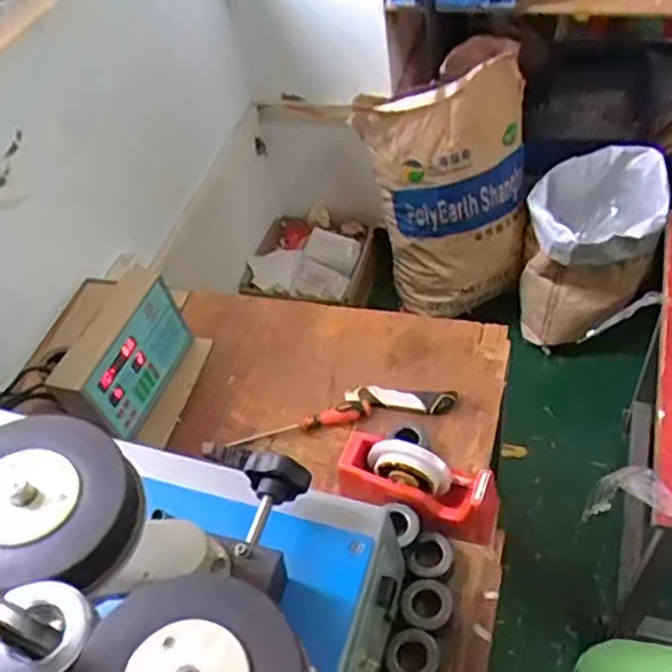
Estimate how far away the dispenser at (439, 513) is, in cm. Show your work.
Edges: (338, 461), (498, 512)
Real size across the view ≈ 21.4 cm
Apparent size = √((498 − 338)² + (512 − 461)²) = 168 px
Focal length ≈ 690 px
Distance = focal length × real size / apparent size = 690 × 21.4 / 168 = 87.9 cm
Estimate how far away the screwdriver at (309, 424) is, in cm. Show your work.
Edges: (226, 446), (372, 406)
Real size across the view ≈ 22.0 cm
Apparent size = √((372 − 226)² + (446 − 406)²) = 151 px
Distance = focal length × real size / apparent size = 690 × 22.0 / 151 = 100.5 cm
